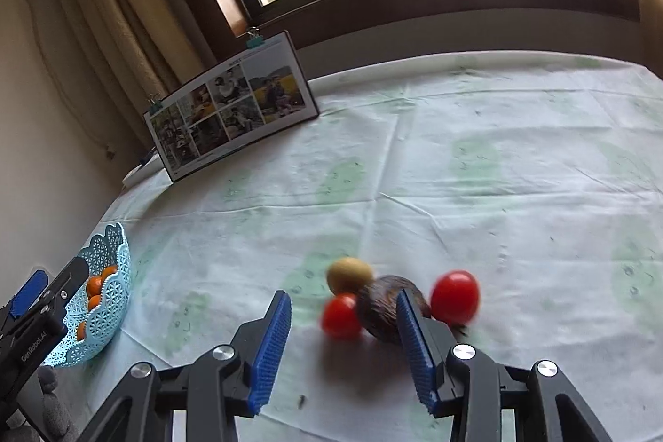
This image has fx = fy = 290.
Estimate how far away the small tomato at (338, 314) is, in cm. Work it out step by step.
Actual size ≈ 2.6 cm
Endpoints: (335, 295), (344, 340)
Size in the image = sqrt((344 - 335)^2 + (340 - 295)^2) = 46 px
Depth = focal length * actual size / size in the image = 290 * 2.6 / 46 = 16.4 cm
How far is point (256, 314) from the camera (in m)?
0.20
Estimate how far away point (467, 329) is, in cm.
13.9
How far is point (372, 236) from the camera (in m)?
0.21
